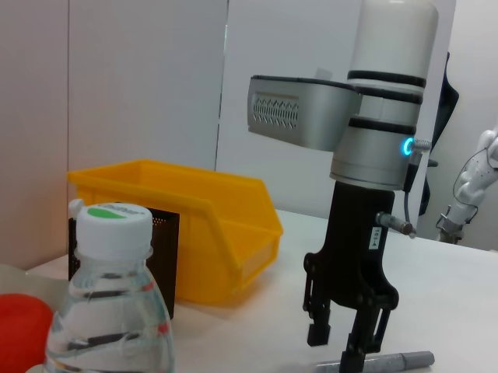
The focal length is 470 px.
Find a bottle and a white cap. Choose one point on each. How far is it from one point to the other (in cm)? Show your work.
Bottle: at (110, 328), depth: about 20.6 cm
White cap: at (113, 231), depth: about 19.7 cm
Difference across the image: about 4.3 cm
Depth difference = 20.6 - 19.7 = 0.9 cm
Straight-line distance = sqrt(difference across the image^2 + depth difference^2) = sqrt(4.3^2 + 0.9^2) = 4.4 cm
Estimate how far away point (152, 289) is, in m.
0.222
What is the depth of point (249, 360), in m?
0.421
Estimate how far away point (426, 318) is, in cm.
53.1
